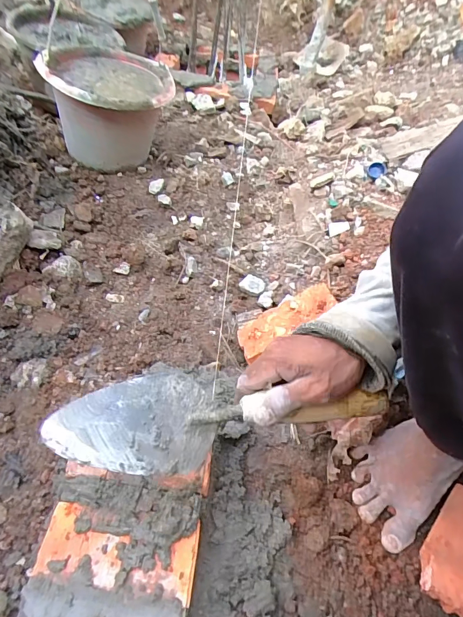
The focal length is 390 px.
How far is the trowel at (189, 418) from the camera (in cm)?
36.5
